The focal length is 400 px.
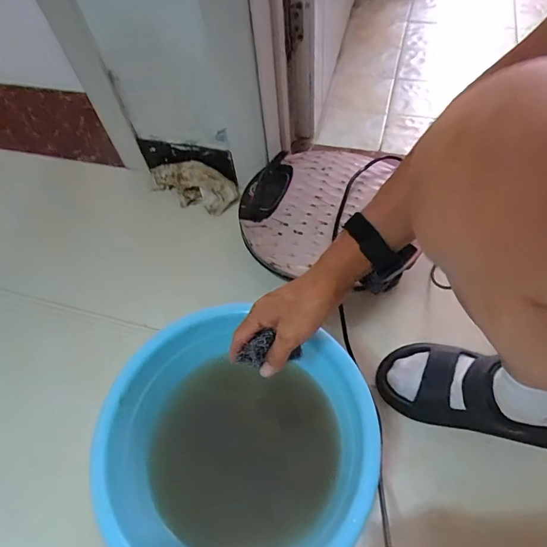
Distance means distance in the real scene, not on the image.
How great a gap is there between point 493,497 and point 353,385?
0.25 meters

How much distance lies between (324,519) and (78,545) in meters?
0.34

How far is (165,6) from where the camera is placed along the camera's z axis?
443 millimetres

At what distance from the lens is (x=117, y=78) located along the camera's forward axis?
67.6 cm

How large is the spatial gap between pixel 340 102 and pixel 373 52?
304 mm

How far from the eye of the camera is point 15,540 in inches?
21.41

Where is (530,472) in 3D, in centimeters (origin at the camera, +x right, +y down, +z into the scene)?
(34.4, 26.7, 53.3)

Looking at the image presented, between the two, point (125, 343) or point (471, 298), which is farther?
point (125, 343)

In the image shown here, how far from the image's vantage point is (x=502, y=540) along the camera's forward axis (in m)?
0.51

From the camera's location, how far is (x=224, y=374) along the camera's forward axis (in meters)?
0.60

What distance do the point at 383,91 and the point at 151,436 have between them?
0.89 m

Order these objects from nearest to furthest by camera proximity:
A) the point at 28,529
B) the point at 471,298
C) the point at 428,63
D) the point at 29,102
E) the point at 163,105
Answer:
the point at 471,298 < the point at 28,529 < the point at 163,105 < the point at 29,102 < the point at 428,63

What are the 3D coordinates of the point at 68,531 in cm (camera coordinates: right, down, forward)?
(-28.3, 35.6, 54.9)

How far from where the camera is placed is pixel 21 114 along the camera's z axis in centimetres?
94.1

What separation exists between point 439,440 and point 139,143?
2.433 feet

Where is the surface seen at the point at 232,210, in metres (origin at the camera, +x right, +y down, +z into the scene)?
(-0.080, -0.124, 0.779)

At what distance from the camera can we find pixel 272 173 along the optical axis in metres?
0.67

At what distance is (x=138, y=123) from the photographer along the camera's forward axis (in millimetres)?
756

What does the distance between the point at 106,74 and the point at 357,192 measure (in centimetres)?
46.9

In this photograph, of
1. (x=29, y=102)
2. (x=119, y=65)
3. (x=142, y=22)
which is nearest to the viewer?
(x=142, y=22)

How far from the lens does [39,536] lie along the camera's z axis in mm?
547

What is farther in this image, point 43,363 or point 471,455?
point 43,363

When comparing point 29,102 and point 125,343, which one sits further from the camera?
point 29,102
